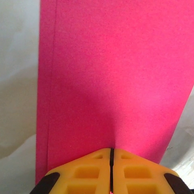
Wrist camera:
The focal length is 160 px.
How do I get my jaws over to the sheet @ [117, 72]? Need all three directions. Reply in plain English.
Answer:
Head 0.1 inches to the right, 2.0 inches up and 0.0 inches forward.
